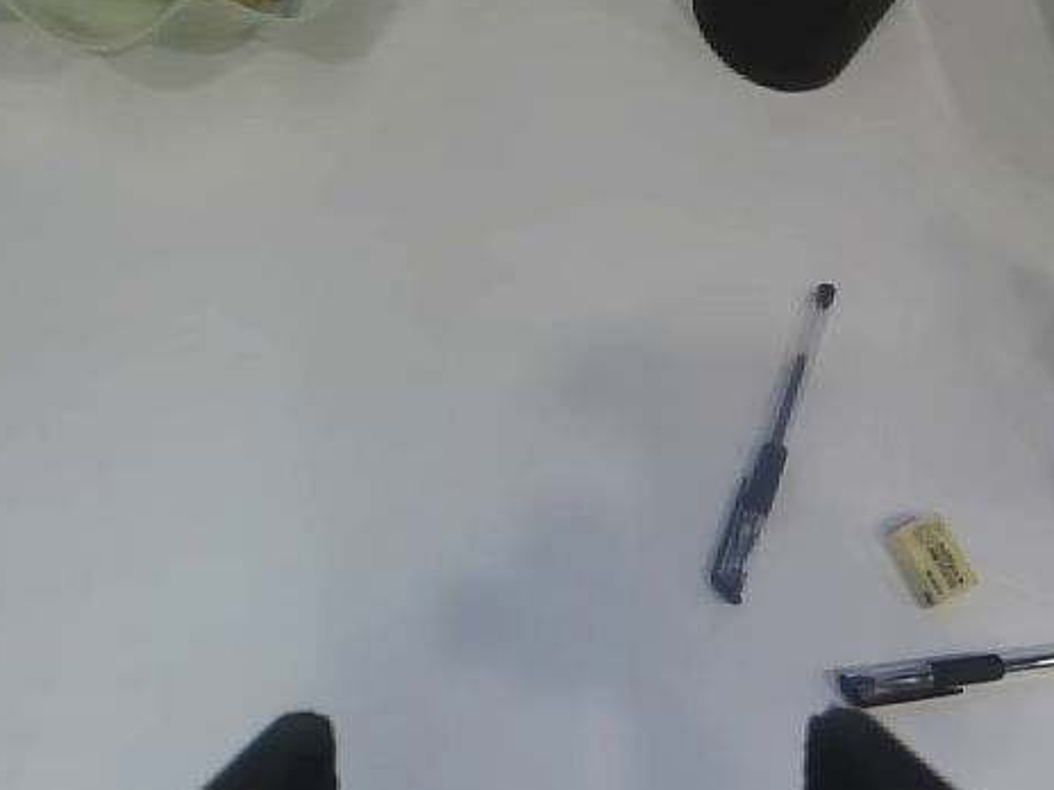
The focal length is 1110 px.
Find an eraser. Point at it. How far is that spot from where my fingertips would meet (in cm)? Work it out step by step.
Where the fingertips would meet: at (574, 788), depth: about 12.0 cm
Eraser: at (932, 566), depth: about 43.0 cm
Ahead = object depth - fingertip depth = 43.0 - 12.0 = 31.0 cm
Right of the fingertips: about 14.3 cm
Down from the fingertips: about -0.4 cm
Total distance = sqrt(ahead^2 + right^2 + down^2) = sqrt(31.0^2 + 14.3^2 + (-0.4)^2) = 34.1 cm
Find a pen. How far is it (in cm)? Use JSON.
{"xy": [918, 679], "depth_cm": 41.5}
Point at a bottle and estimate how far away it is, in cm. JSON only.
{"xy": [787, 39], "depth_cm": 48.2}
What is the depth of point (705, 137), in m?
0.484
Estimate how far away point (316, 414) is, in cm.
39.1
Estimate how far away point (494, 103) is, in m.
0.459
